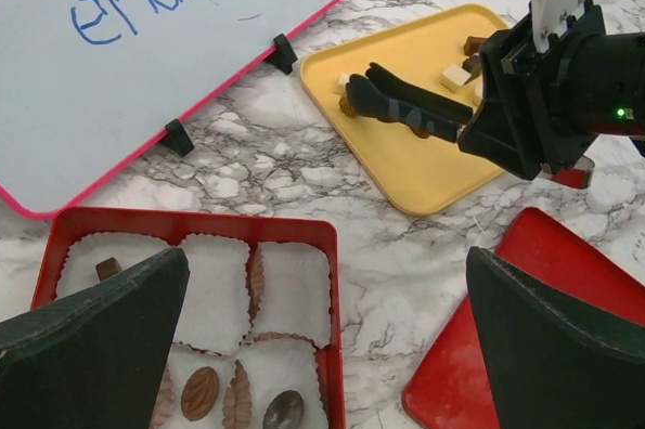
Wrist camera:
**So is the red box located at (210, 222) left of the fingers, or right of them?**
left

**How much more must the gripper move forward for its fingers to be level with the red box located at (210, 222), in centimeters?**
13.5

